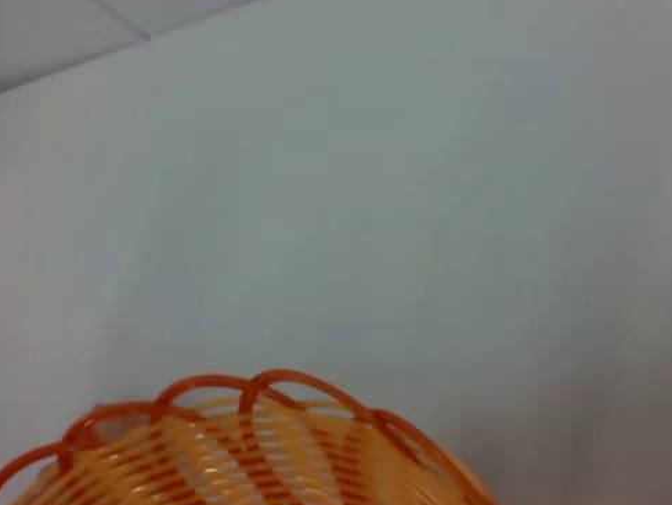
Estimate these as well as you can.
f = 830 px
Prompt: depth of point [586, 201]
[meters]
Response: approx. 0.31 m

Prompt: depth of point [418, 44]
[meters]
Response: approx. 0.41 m

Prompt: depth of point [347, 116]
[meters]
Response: approx. 0.42 m

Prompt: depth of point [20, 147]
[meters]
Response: approx. 0.69 m

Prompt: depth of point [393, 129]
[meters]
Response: approx. 0.40 m

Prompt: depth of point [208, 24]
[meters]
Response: approx. 0.56 m

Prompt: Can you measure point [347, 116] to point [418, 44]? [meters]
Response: approx. 0.05 m

